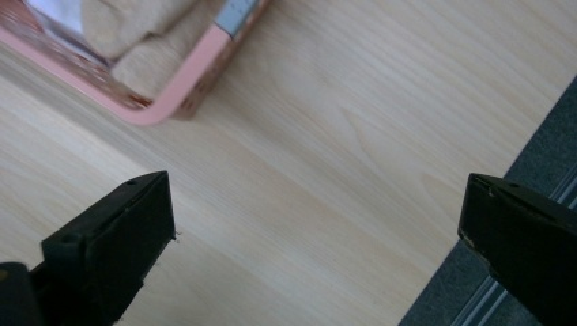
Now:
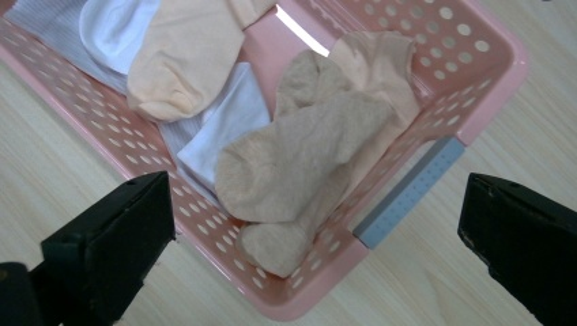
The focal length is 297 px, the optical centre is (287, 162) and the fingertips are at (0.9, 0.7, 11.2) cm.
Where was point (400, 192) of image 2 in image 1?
out of view
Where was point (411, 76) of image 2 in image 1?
out of view
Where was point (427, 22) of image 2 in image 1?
out of view
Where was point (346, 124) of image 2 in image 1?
out of view
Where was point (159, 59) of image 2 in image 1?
out of view
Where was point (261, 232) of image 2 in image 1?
[128, 58]
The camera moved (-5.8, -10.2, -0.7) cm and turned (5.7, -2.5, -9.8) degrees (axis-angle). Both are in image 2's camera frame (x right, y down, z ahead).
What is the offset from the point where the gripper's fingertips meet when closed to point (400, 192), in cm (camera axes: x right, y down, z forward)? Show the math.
In image 1: out of view, so can't triangulate
Depth ~ 16.5 cm
Right of the camera = (x - centre x) * depth / focal length = (400 - 287) * 16.5 / 297 = 6.3 cm
Down from the camera = (y - centre y) * depth / focal length = (192 - 162) * 16.5 / 297 = 1.7 cm
Offset = (right, down, depth) - fingertips = (6.3, 1.7, 16.5) - (0.9, 0.7, 11.2) = (5.4, 1.0, 5.3) cm
Is that point where the fingertips would close? no
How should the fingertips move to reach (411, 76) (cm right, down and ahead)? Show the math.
In image 1: out of view, so can't triangulate
Depth ~ 23.6 cm
Right of the camera = (x - centre x) * depth / focal length = (411 - 287) * 23.6 / 297 = 9.9 cm
Down from the camera = (y - centre y) * depth / focal length = (76 - 162) * 23.6 / 297 = -6.8 cm
Offset = (right, down, depth) - fingertips = (9.9, -6.8, 23.6) - (0.9, 0.7, 11.2) = (9.0, -7.5, 12.4) cm
Is that point where the fingertips would close? no
